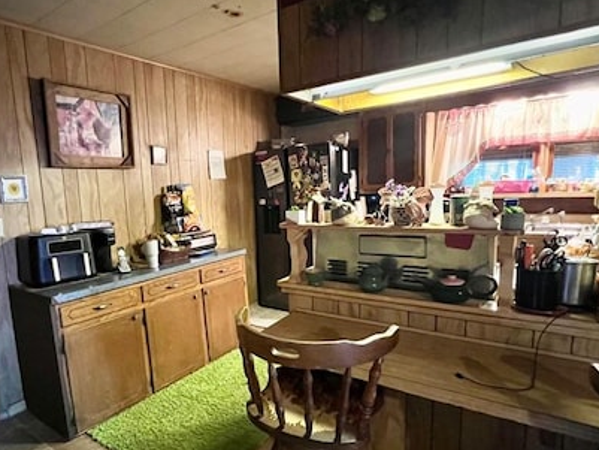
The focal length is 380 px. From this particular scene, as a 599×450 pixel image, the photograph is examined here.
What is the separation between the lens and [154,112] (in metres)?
3.17

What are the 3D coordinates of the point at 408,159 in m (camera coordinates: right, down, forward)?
(1.09, -0.67, 4.27)

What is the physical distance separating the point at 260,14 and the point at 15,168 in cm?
187

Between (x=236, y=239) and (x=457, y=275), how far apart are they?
271cm

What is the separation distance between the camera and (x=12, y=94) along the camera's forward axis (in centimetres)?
227

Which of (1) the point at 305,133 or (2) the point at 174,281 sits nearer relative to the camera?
(2) the point at 174,281

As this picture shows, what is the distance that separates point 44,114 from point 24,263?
40.2 inches

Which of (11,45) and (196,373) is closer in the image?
(11,45)

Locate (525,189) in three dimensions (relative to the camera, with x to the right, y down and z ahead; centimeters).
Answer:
(217, -33, 419)

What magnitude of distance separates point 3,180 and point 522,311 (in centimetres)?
288

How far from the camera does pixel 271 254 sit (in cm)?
437

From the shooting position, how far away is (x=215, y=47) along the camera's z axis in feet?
9.78

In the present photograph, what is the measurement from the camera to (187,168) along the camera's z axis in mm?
3511

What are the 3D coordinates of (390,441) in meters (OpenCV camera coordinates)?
(0.40, 1.00, 1.79)

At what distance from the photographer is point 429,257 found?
195 cm

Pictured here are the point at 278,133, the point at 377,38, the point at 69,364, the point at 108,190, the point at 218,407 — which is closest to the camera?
the point at 377,38

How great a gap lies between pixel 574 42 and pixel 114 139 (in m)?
2.72

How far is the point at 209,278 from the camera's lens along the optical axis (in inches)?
119

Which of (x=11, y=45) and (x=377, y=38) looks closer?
(x=377, y=38)

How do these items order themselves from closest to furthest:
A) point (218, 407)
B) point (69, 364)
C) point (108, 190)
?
point (69, 364) < point (218, 407) < point (108, 190)

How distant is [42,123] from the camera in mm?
2417

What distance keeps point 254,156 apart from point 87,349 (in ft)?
8.99

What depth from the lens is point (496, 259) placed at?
1.83 m
